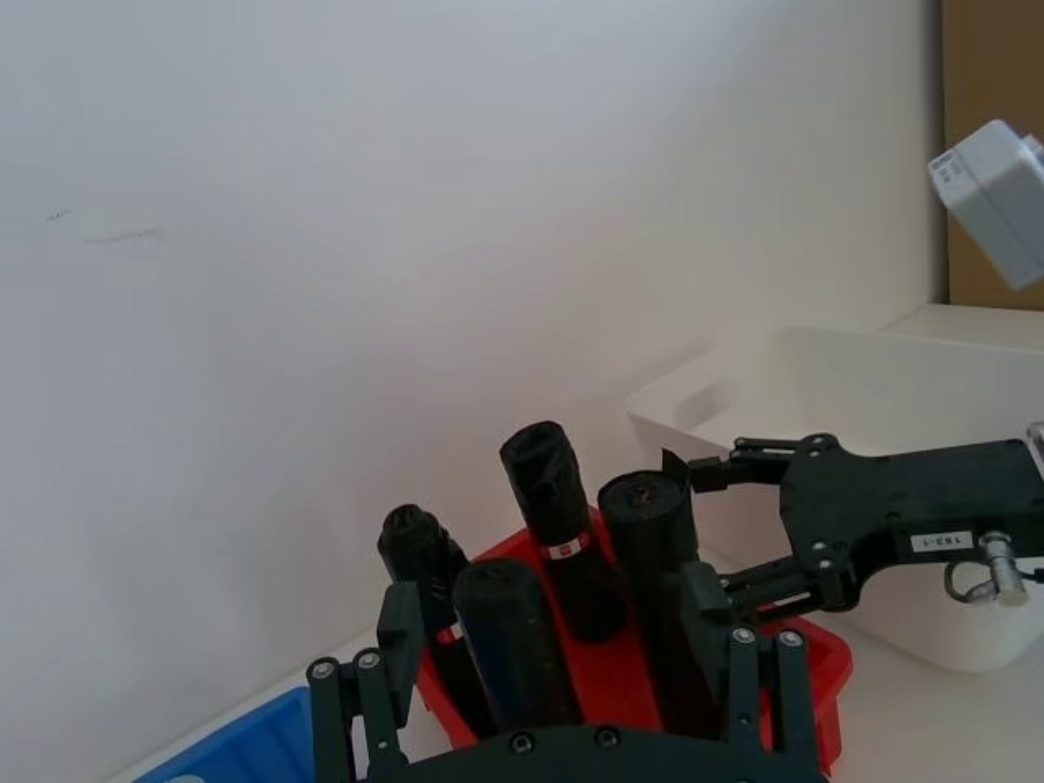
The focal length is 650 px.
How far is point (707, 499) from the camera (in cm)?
47.6
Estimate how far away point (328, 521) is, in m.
0.51
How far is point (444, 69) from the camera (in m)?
0.49
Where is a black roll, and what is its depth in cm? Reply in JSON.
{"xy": [539, 457], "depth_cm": 39.1}
